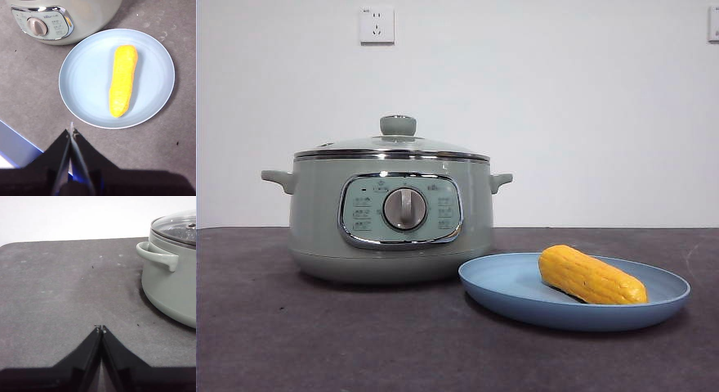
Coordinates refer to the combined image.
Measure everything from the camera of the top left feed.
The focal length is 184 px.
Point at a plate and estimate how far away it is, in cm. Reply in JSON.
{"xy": [80, 81], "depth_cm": 35.9}
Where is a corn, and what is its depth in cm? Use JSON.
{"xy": [122, 80], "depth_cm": 30.4}
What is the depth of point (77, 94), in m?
0.35
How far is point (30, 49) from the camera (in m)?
0.44
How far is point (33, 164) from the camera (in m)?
0.08
